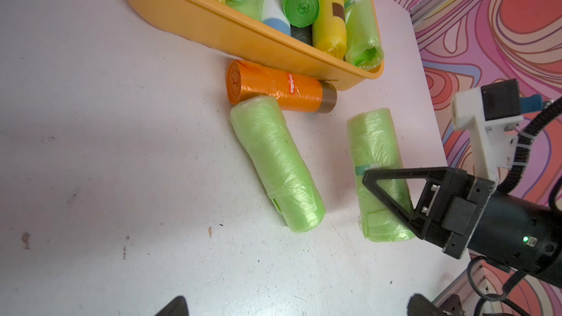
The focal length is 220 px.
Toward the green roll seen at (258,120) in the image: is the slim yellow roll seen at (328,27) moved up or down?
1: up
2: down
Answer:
2
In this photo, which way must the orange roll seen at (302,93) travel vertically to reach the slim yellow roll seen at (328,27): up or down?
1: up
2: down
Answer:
1
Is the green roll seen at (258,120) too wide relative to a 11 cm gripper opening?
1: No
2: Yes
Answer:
1
